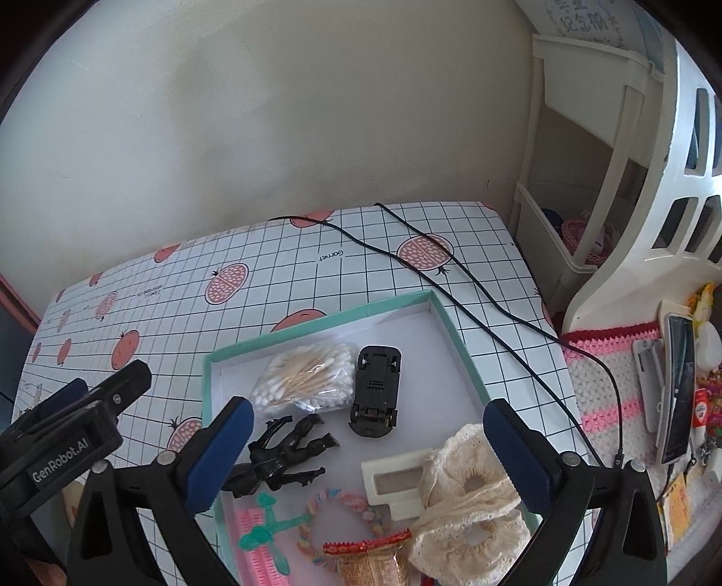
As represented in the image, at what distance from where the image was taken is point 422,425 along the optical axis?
8.27 inches

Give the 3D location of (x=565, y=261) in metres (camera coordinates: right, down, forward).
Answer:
(0.254, -0.073, 0.284)

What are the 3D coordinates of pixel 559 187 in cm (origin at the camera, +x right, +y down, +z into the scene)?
(34.5, -23.5, 36.8)

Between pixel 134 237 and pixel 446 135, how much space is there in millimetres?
679

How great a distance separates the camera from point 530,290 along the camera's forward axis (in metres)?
0.272

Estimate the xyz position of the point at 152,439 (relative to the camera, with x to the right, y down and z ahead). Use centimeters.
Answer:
(-23.8, 13.5, 21.9)

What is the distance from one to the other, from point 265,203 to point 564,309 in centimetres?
52.0

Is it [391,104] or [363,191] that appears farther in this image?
[363,191]

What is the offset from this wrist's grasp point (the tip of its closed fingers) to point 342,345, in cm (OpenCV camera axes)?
(-2.0, -1.5, 9.6)

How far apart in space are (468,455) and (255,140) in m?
0.485

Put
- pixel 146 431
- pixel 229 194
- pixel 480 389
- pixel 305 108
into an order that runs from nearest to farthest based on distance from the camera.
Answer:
pixel 480 389, pixel 146 431, pixel 305 108, pixel 229 194

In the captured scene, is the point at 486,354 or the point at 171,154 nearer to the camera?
the point at 486,354

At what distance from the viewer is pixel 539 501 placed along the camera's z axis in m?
0.056

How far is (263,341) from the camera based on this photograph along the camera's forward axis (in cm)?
24.4

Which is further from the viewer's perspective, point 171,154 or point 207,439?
point 171,154

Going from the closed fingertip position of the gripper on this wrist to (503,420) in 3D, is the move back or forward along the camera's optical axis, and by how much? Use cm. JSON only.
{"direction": "back", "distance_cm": 4.3}

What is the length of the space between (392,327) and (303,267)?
0.141 metres

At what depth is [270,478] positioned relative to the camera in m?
0.178

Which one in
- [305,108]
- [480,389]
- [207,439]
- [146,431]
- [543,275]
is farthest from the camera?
[543,275]

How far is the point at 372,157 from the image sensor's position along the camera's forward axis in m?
0.390

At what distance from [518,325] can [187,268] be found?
0.459 m

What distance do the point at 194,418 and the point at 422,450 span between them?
222mm

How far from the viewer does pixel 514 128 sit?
316 mm

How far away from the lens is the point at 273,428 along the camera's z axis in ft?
0.663

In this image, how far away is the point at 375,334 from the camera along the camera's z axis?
262 mm

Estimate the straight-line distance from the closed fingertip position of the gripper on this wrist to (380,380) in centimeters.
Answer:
8.3

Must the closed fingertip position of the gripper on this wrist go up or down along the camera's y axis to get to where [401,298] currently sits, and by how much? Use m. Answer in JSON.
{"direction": "up", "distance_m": 0.055}
